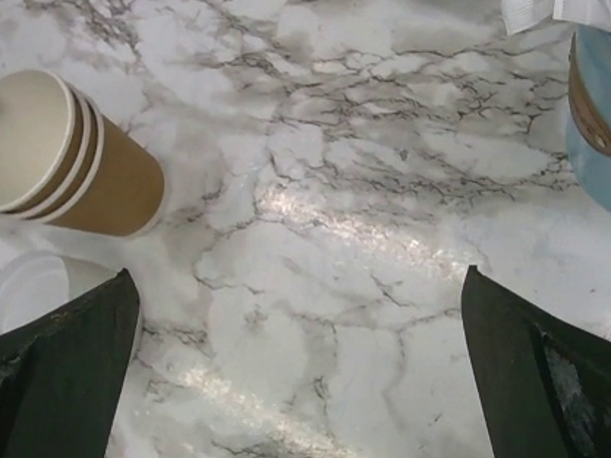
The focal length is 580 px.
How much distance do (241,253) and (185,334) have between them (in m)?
0.066

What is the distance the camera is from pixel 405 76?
371mm

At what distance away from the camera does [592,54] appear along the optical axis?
20.0cm

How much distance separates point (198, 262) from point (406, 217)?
147 millimetres

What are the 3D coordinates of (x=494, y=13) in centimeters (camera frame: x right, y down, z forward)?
(12.0, -13.7, 35.7)

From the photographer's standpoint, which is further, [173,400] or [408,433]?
[173,400]

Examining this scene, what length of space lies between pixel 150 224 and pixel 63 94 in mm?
124

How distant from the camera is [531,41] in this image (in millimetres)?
345

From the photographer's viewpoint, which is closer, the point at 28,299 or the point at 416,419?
the point at 416,419

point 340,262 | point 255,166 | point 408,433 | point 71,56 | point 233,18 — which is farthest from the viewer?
point 71,56

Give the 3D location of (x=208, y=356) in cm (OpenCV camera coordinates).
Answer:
(-6.3, 8.3, 38.1)

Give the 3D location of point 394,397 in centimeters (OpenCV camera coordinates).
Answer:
(5.1, 9.6, 32.9)

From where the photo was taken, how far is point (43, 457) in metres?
0.101

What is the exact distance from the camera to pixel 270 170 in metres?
0.394

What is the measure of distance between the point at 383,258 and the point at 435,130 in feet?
0.282

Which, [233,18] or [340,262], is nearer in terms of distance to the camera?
[340,262]

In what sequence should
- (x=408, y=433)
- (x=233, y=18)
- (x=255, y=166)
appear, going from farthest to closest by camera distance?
(x=233, y=18)
(x=255, y=166)
(x=408, y=433)

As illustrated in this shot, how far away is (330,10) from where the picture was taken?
405 mm

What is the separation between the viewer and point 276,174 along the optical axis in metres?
0.391

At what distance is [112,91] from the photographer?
1.534 ft

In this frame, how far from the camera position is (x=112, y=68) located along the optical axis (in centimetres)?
47.3

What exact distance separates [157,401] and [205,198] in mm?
141

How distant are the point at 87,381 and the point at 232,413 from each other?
0.261 meters
